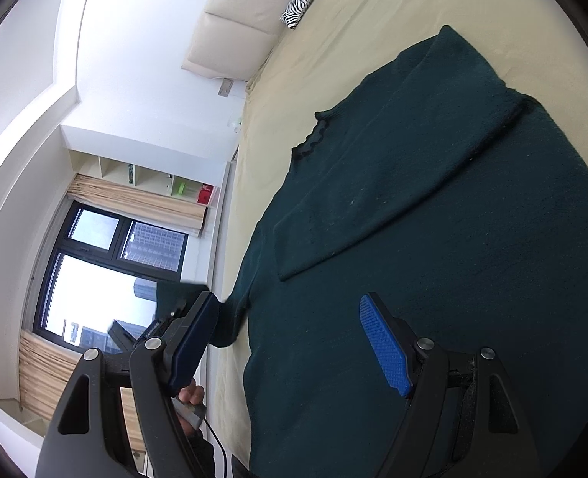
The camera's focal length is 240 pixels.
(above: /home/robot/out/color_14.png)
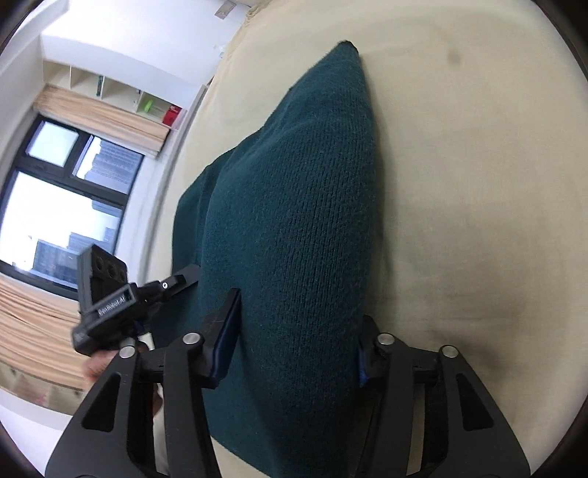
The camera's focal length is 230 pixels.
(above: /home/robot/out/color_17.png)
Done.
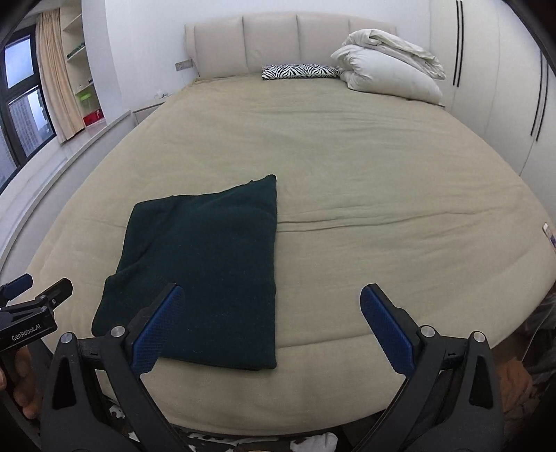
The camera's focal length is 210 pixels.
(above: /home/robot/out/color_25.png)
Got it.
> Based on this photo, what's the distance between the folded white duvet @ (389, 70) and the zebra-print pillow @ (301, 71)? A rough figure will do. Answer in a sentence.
It's about 85 centimeters.
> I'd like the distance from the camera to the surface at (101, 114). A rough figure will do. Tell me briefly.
Close to 199 centimeters.
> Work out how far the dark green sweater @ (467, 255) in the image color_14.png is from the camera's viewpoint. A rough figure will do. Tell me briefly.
About 14 centimeters from the camera.
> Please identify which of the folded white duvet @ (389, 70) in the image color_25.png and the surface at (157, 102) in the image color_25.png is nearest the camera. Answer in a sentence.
That would be the folded white duvet @ (389, 70) in the image color_25.png.
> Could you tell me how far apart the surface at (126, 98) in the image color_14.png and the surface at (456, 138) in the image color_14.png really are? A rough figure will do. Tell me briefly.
Looks like 300 centimeters.
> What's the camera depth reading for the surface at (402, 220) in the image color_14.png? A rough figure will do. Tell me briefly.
Roughly 21 centimeters from the viewpoint.
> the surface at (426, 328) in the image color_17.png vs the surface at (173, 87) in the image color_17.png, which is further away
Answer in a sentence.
The surface at (173, 87) in the image color_17.png is deeper.
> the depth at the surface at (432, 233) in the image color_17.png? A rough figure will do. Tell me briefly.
About 8 centimeters.
